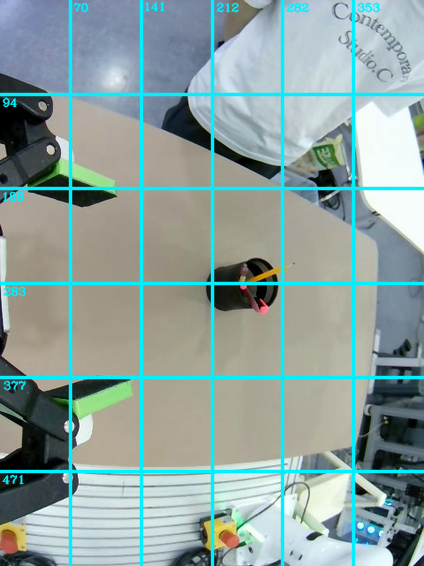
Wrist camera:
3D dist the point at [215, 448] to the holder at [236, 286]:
31.5 centimetres
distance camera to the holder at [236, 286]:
49.3 centimetres
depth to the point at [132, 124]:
53.1 centimetres
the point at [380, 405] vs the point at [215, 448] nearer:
the point at [215, 448]
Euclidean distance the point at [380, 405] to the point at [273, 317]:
215.2 centimetres
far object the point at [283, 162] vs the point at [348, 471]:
the point at [348, 471]
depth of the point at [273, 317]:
64.5 centimetres
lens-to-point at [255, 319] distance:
62.3 centimetres
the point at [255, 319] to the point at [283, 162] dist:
46.1 centimetres
